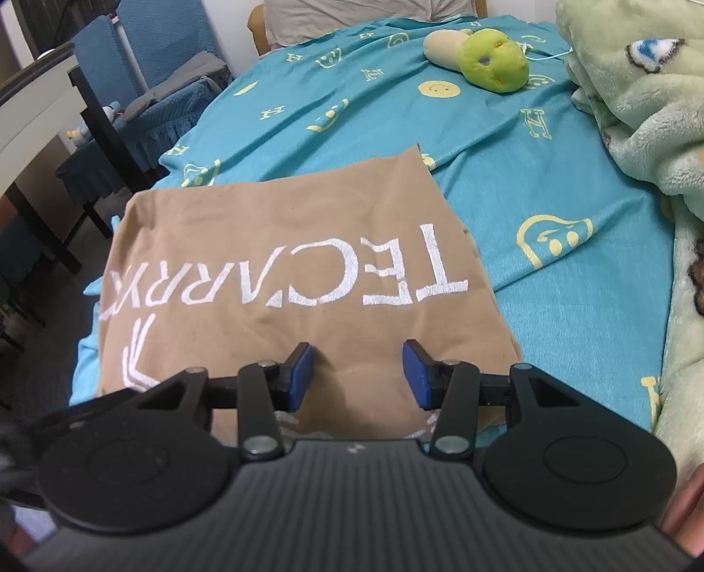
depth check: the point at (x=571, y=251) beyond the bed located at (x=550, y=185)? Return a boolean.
False
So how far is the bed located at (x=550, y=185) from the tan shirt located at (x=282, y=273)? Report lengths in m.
0.261 m
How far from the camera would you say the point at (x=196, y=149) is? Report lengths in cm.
46.8 cm
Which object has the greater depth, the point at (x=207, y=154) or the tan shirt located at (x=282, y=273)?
The point at (x=207, y=154)
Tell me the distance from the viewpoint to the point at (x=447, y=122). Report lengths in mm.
354 mm
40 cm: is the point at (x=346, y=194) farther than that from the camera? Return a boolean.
False
